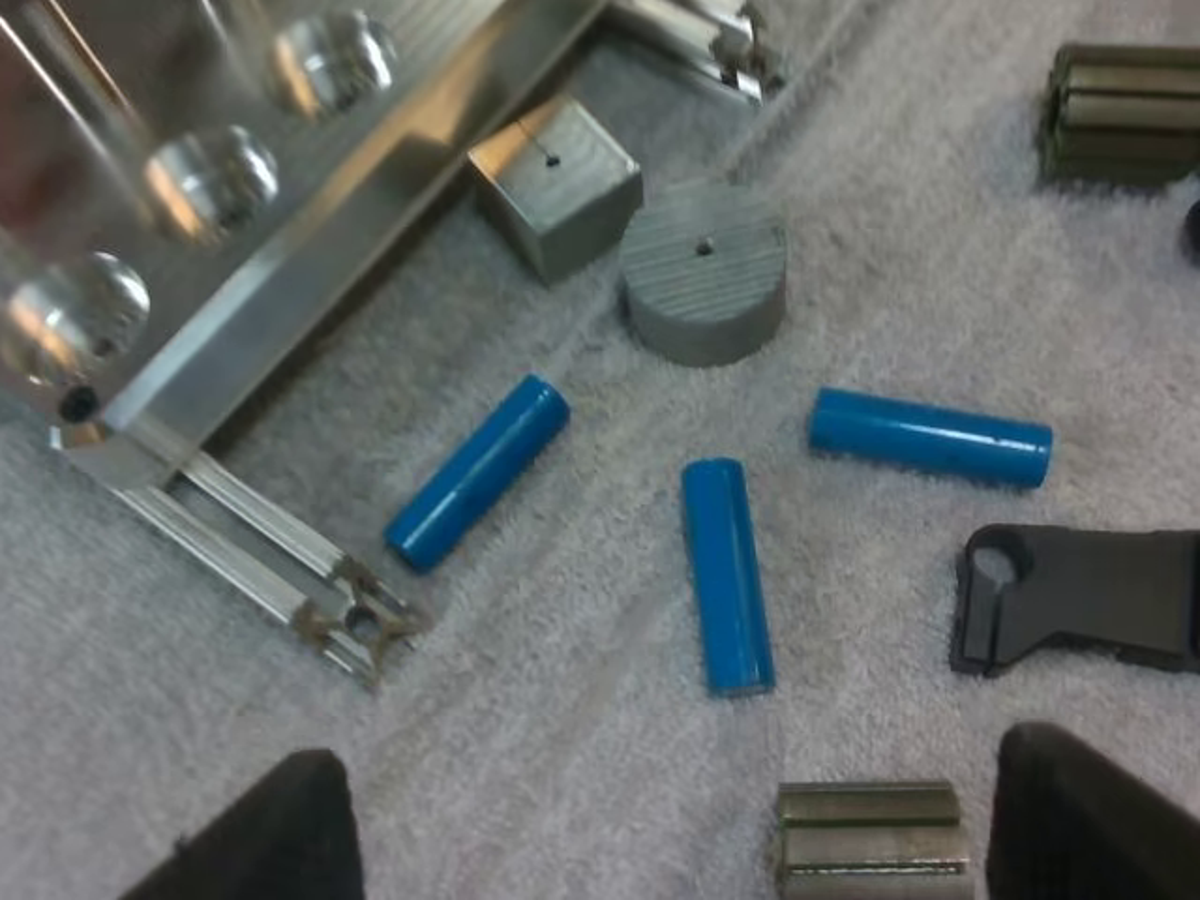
Operator: Is the blue cylinder at <531, 417>'s width under 4.3 centimetres?
Robot: Yes.
Operator: I'd like the real length of the blue cylinder at <531, 417>, please. Answer in cm.
Robot: 6.5 centimetres, roughly.
